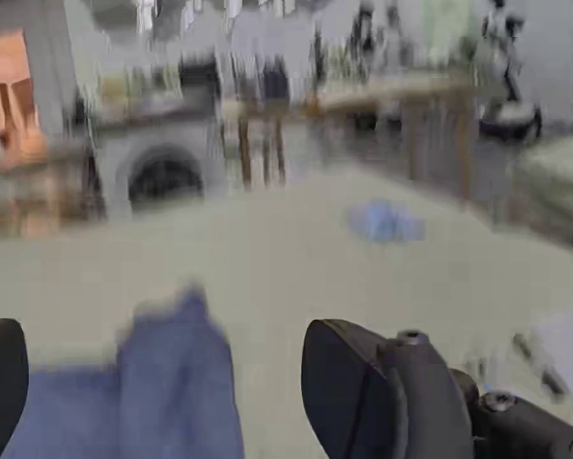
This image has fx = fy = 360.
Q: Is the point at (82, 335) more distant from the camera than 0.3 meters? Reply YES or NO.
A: YES
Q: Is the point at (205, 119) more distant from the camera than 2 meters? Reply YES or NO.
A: NO
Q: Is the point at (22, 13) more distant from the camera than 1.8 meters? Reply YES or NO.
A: YES
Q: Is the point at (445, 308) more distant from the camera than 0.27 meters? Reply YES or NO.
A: YES
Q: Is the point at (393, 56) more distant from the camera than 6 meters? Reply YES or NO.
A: NO
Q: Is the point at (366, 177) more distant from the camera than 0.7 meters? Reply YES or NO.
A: YES
